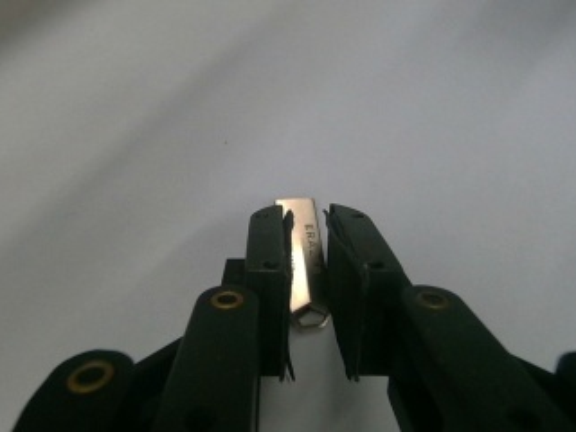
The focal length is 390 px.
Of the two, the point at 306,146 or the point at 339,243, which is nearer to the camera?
the point at 339,243

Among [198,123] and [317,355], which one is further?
[198,123]

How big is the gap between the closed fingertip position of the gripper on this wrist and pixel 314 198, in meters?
0.017

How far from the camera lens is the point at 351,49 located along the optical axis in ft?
0.501

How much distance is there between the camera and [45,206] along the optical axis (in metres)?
0.114

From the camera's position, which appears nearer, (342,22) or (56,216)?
(56,216)

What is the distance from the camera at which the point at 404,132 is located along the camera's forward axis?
13.8cm

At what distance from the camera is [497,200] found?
0.426 feet

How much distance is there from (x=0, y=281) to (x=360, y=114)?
0.124m

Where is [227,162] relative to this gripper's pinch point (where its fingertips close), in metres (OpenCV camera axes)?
(-0.022, -0.025, 0.012)

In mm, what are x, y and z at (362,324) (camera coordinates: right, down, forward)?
(14, 21, 75)

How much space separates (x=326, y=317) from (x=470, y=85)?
11.1 centimetres

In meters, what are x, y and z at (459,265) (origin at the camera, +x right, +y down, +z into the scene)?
(0.051, 0.015, 0.119)

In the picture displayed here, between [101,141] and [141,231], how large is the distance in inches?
1.42

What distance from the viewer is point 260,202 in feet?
0.399

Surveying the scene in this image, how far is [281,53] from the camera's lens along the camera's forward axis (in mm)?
149

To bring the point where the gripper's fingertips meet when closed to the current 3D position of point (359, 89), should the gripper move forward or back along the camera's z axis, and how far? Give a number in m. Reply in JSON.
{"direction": "forward", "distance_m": 0.031}

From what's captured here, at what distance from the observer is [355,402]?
0.329 feet

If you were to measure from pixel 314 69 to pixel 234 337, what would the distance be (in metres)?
0.115

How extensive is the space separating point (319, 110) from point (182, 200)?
0.058 meters

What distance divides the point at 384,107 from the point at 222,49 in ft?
0.211

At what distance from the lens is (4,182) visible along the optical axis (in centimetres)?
11.6

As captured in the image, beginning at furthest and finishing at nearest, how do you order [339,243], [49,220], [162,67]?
[162,67], [49,220], [339,243]

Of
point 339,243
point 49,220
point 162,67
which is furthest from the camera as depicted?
point 162,67

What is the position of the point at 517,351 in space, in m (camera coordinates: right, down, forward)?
(0.063, 0.037, 0.110)

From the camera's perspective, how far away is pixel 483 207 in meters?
0.128

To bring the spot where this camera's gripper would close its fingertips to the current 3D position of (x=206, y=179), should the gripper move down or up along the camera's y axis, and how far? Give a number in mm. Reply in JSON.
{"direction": "up", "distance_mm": 19}
